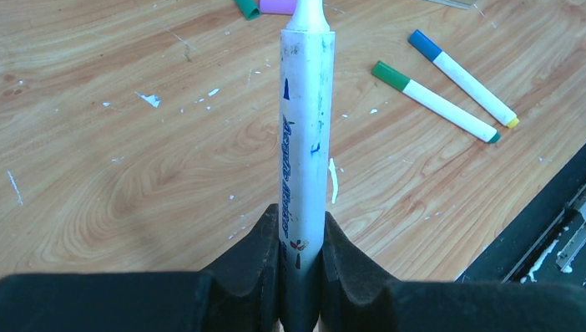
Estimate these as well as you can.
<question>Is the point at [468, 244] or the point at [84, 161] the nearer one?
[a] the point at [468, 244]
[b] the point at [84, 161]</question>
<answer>b</answer>
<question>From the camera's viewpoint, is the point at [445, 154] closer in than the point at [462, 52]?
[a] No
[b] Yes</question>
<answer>b</answer>
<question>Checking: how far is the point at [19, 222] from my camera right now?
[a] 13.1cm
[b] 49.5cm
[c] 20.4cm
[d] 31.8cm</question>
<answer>c</answer>
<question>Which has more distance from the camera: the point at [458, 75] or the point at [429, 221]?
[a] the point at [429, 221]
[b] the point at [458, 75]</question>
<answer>b</answer>
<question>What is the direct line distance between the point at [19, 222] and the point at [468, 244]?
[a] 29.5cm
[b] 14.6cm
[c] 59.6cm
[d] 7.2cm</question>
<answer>a</answer>
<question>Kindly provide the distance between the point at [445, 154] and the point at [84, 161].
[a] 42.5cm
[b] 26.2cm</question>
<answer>b</answer>
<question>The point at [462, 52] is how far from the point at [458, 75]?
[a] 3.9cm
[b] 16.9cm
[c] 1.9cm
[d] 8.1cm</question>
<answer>a</answer>
